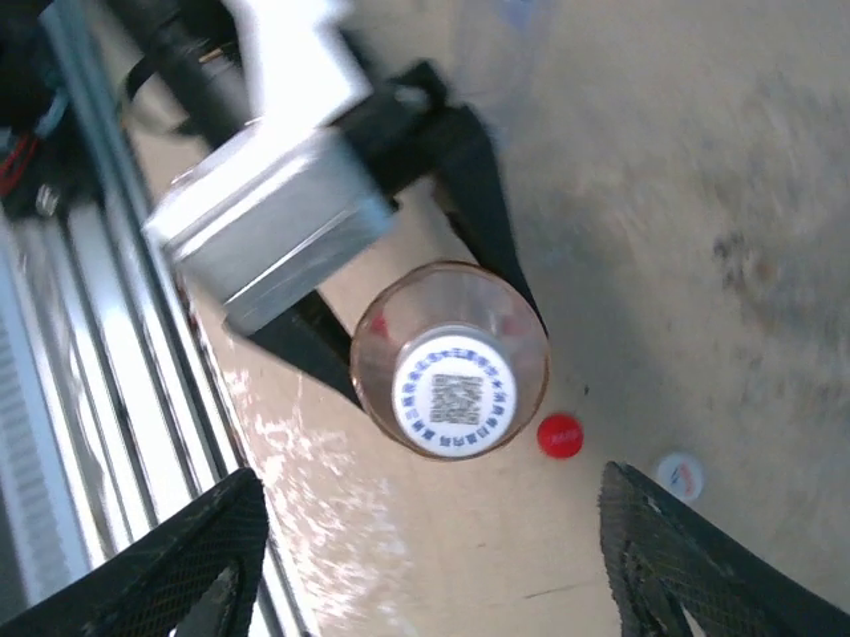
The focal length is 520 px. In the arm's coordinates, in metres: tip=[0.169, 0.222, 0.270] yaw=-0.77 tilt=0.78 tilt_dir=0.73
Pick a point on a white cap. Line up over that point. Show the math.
White cap: at (453, 384)
Spot straight below the gripper: (411, 477)
Gap right in the picture ≈ 0.006 m
Gap up in the picture ≈ 0.023 m
Picture right, in the arm's axes = (cos(yaw), sin(yaw)) = (cos(-0.77), sin(-0.77)) = (0.718, -0.696)
Picture up, in the arm's axes = (-sin(yaw), cos(yaw)) = (0.696, 0.718)
Move = gap right × picture right + gap up × picture up = 0.006 × (0.718, -0.696) + 0.023 × (0.696, 0.718) = (0.020, 0.012) m
Goal = tip + move = (0.169, 0.222) + (0.020, 0.012) = (0.189, 0.234) m
Length of the move = √(0.020² + 0.012²) = 0.023 m
Lined up before moving (within 0.02 m)? 0.023 ≥ 0.02, so no
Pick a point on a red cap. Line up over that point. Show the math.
Red cap: at (559, 431)
Spot straight below the gripper: (411, 477)
Gap right in the picture ≈ 0.100 m
Gap up in the picture ≈ 0.029 m
Picture right, in the arm's axes = (cos(yaw), sin(yaw)) = (cos(-0.77), sin(-0.77)) = (0.718, -0.696)
Picture up, in the arm's axes = (-sin(yaw), cos(yaw)) = (0.696, 0.718)
Move = gap right × picture right + gap up × picture up = 0.100 × (0.718, -0.696) + 0.029 × (0.696, 0.718) = (0.092, -0.049) m
Goal = tip + move = (0.169, 0.222) + (0.092, -0.049) = (0.261, 0.173) m
Length of the move = √(0.092² + (-0.049)²) = 0.104 m
Lined up before moving (within 0.02 m)? 0.104 ≥ 0.02, so no
